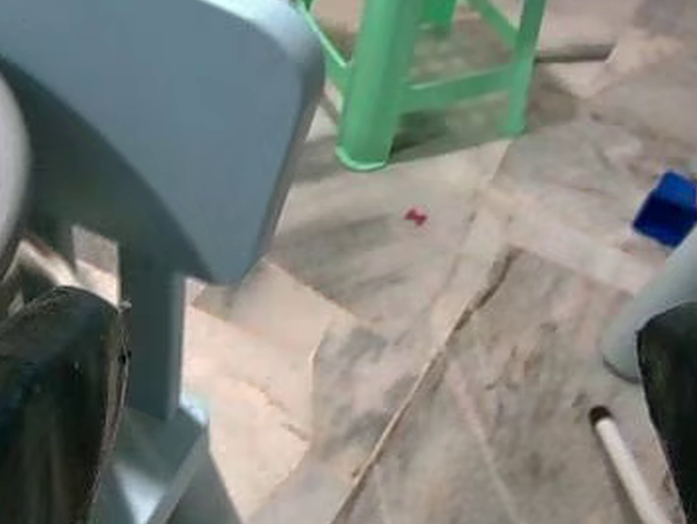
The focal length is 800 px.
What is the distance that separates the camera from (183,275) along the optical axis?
20.94 inches

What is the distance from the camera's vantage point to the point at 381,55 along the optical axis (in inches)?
43.81

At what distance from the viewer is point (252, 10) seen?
0.381 m

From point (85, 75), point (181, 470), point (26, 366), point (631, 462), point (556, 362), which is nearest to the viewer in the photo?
point (26, 366)

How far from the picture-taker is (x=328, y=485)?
36.28 inches

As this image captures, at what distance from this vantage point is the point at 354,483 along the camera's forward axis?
92.5 centimetres

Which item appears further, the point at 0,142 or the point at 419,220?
the point at 419,220

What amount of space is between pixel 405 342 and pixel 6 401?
997 mm

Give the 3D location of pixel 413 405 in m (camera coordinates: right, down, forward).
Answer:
(0.081, 0.182, 0.999)

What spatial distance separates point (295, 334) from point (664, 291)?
0.463m

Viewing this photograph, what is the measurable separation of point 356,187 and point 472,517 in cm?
52.8

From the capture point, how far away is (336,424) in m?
0.970

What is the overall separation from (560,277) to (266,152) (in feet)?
2.677

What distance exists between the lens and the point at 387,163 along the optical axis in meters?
1.261

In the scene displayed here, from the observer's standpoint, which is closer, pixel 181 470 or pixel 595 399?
pixel 181 470

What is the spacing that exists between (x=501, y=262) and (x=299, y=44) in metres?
0.820

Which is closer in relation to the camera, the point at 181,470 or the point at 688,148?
the point at 181,470

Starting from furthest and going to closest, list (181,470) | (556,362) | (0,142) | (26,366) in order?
1. (556,362)
2. (181,470)
3. (0,142)
4. (26,366)

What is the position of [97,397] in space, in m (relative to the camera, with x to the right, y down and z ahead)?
(-0.029, 0.016, 0.091)

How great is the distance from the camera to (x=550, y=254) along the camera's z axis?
1.178 meters

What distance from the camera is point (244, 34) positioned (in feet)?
1.265

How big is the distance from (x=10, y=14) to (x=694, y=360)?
0.439m

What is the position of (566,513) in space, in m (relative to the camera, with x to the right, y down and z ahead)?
(0.257, 0.297, 0.933)
